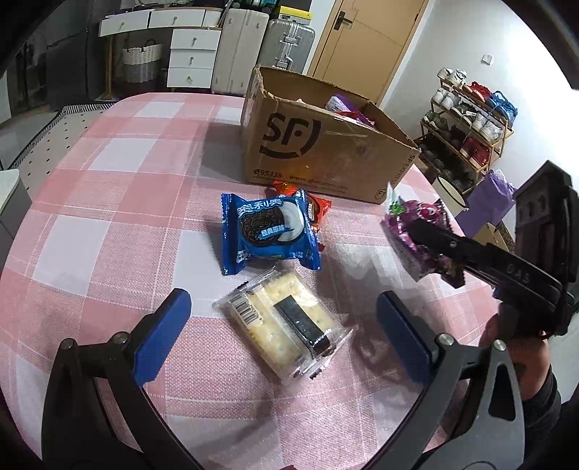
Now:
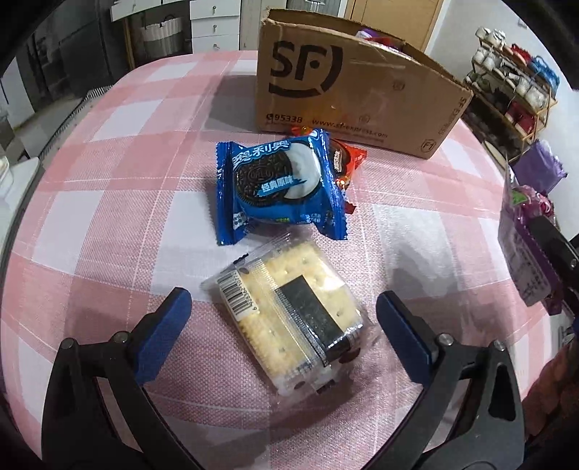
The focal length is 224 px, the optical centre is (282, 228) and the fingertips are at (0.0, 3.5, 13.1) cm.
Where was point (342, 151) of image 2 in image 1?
[313, 203]
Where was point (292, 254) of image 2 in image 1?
[283, 280]
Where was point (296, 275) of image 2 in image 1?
[286, 295]
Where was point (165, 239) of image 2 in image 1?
[177, 269]
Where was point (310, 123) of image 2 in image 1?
[288, 178]
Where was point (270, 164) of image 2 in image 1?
[268, 216]
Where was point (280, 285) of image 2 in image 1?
[276, 302]
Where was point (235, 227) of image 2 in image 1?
[238, 261]
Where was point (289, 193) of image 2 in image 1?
[281, 238]
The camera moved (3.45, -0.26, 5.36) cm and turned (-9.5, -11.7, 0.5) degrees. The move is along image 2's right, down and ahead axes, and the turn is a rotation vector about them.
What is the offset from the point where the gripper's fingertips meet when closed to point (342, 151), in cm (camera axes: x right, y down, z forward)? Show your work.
Same point in image 1: (313, 203)
Lens distortion: too large to triangulate
Estimated depth ≈ 18.8 cm
Right of the camera ≈ 5.3 cm
Down from the camera ≈ -6.9 cm
From the fingertips = (right, down, depth) - fingertips = (5.3, -6.9, 18.8) - (0.0, 3.5, 13.1) = (5.3, -10.4, 5.7) cm
Would closing now pinch that exact spot? no
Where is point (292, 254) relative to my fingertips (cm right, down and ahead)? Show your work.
Same point in image 1: (283, 280)
Lens distortion: small
Corrected for the turn = (283, 280) rotated by (9.5, 11.7, -0.5) degrees = (329, 242)
Disparity in x = 329 - 292 = 37 px
Pixels from centre = 329 - 282 = 47 px
Depth = (focal length · move right - pixels from centre · move ahead) / disparity = (224 · 3.45 - 47 · 5.36) / 37 = (772.8 - 251.92) / 37 = 520.88 / 37 = 14.1 cm
Right of the camera = (x - centre x) · depth / focal length = (292 - 282) · 14.1 / 224 = 0.6 cm
Down from the camera = (y - centre y) · depth / focal length = (254 - 228) · 14.1 / 224 = 1.6 cm
From the fingertips = (right, down, depth) - fingertips = (0.6, 1.6, 14.1) - (0.0, 3.5, 13.1) = (0.6, -1.9, 1.0) cm
Would closing now pinch that exact spot? maybe
